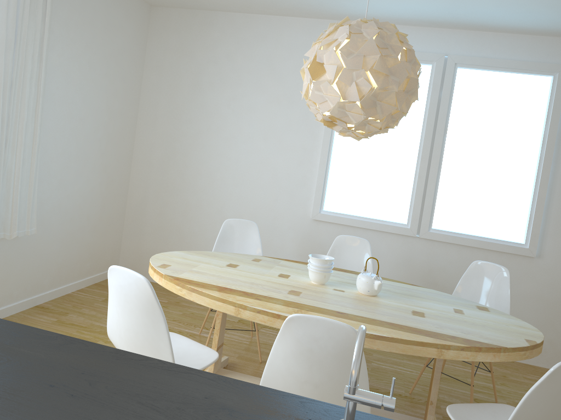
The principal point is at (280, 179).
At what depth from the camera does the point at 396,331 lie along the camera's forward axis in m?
2.19

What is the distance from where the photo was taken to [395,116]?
2486 millimetres

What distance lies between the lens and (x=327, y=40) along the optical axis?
245 cm

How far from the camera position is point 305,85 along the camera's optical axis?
2582 millimetres

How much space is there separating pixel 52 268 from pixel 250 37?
2654mm

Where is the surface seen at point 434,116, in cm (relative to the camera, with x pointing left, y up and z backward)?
(-131, 54, -413)

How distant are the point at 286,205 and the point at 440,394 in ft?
6.58

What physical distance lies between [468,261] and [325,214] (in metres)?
1.28

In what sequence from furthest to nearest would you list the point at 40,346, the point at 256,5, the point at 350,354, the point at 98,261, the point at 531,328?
1. the point at 98,261
2. the point at 256,5
3. the point at 531,328
4. the point at 350,354
5. the point at 40,346

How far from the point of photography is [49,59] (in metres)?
3.54

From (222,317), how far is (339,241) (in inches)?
48.1

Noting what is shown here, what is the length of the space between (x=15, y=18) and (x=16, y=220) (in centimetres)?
132

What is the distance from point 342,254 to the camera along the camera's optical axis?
3.69 meters

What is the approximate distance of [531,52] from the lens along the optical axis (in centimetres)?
399

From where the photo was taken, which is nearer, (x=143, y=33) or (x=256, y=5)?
(x=256, y=5)

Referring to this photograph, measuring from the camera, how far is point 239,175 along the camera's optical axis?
15.1 ft

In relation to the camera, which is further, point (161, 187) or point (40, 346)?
point (161, 187)

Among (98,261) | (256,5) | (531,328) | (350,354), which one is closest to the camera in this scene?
(350,354)

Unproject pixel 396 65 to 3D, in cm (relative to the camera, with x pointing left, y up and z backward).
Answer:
(-56, 55, -235)

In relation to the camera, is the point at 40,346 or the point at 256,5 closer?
the point at 40,346

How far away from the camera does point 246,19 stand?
4546 mm

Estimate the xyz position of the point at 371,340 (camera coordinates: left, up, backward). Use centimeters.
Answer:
(-40, -71, -211)

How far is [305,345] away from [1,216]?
2468 millimetres
